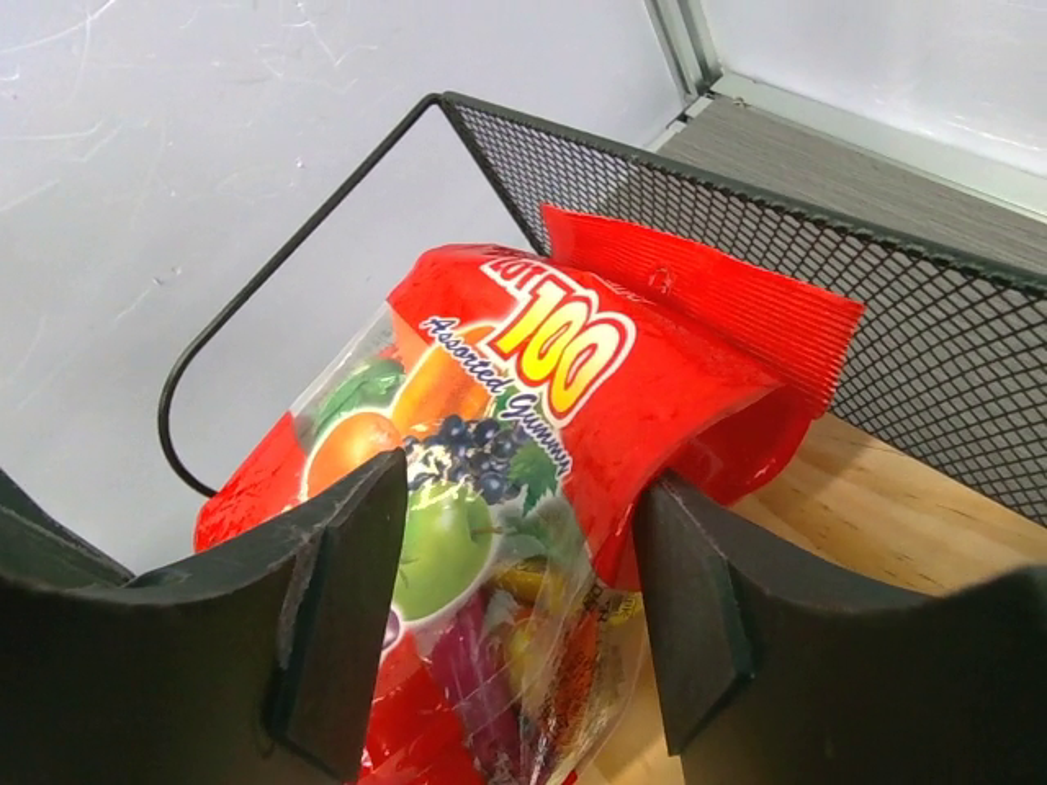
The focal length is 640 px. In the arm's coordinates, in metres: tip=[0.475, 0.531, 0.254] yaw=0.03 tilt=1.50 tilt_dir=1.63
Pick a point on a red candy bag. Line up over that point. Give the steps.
Red candy bag: pixel (524, 409)
Spot straight below the gripper: (513, 468)
Gap right in the image ≈ 0.004 m
Gap up in the image ≈ 0.014 m
Image right, in the arm's axes = (cos(yaw), sin(yaw)) = (cos(0.03), sin(0.03)) = (1.000, 0.030)
Image up, in the arm's axes = (-sin(yaw), cos(yaw)) = (-0.030, 1.000)
Move = gap right · image right + gap up · image up = 0.004 · (1.000, 0.030) + 0.014 · (-0.030, 1.000) = (0.004, 0.014) m
Target = tip + move = (0.475, 0.531) + (0.004, 0.014) = (0.479, 0.545) m
Distance to move = √(0.004² + 0.014²) = 0.015 m
Lined up already (within 0.02 m)? 0.015 < 0.02, so yes
